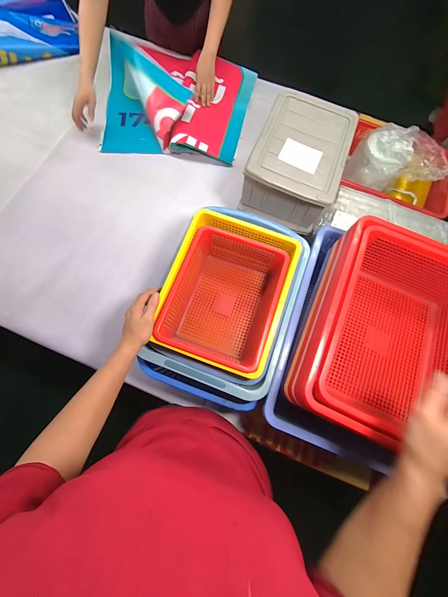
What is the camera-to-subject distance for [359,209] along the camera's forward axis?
2.047ft

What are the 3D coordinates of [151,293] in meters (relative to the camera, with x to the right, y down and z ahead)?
(-0.145, -0.009, 0.473)

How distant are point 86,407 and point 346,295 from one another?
457 mm

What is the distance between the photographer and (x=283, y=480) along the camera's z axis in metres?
0.643

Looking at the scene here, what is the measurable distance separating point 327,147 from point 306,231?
198mm

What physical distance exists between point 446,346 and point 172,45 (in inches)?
55.71

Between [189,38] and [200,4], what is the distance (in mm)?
105

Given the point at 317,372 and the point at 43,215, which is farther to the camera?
the point at 43,215

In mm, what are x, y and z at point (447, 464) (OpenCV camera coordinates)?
(243, 181, 258)

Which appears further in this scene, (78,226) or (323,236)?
(78,226)

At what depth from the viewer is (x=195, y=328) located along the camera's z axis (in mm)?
548

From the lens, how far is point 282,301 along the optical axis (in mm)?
481

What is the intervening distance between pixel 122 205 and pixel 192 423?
26.98 inches

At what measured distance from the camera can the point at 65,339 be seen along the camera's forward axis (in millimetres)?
617

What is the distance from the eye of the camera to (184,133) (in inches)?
31.72

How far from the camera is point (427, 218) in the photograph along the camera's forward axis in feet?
2.065

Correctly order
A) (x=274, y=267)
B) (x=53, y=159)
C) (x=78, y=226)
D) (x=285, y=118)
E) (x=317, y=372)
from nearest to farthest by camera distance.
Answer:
(x=317, y=372) < (x=274, y=267) < (x=285, y=118) < (x=78, y=226) < (x=53, y=159)

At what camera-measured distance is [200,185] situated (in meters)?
0.810

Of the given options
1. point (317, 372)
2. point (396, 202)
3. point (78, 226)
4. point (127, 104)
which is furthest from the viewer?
point (127, 104)

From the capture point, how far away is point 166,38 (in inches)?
38.14

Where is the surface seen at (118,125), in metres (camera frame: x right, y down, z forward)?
(-0.391, -0.644, 0.881)

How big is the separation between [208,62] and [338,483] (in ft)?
4.525

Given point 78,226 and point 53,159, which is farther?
point 53,159
